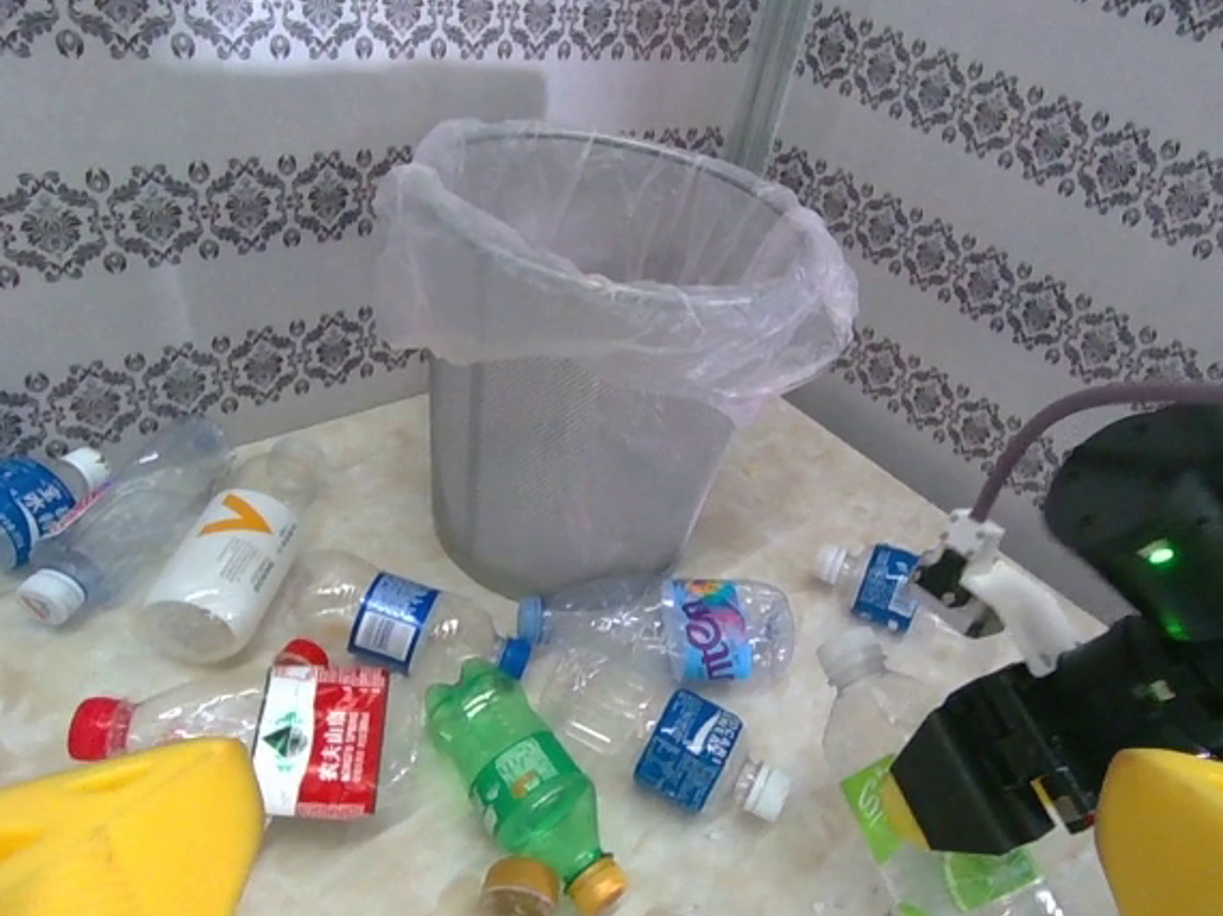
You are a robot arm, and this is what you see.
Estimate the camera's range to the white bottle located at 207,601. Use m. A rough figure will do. roughly 0.50 meters
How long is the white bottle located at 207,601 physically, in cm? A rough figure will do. roughly 18 centimeters
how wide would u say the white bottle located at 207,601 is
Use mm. roughly 63 millimeters
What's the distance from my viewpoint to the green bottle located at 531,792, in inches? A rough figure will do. roughly 18 inches
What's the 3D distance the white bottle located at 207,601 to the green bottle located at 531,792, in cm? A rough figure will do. roughly 23 centimeters
